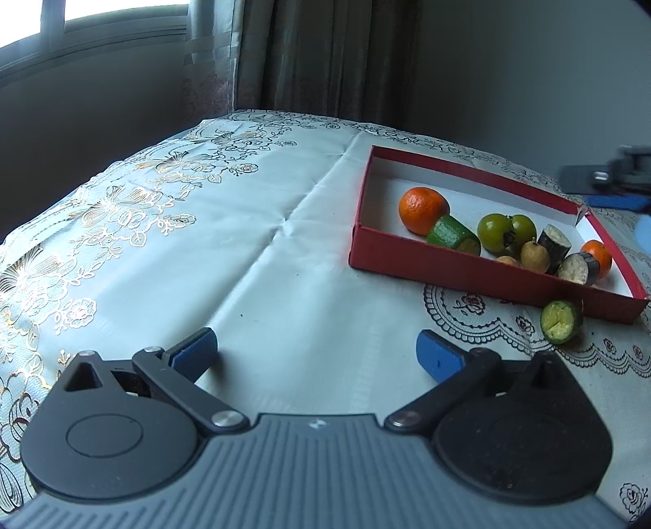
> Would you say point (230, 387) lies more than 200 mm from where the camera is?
No.
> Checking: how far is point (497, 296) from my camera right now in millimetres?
Its depth is about 194 mm.
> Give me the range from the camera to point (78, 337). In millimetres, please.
That's 136 mm.
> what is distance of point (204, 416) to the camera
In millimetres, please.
61 mm, roughly.
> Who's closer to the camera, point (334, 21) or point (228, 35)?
Point (228, 35) sits closer.
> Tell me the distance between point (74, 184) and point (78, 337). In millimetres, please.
Somewhere around 656 mm.
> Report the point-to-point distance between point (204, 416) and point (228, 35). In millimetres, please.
The distance is about 729 mm.
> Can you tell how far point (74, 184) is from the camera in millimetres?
Close to 551 mm.
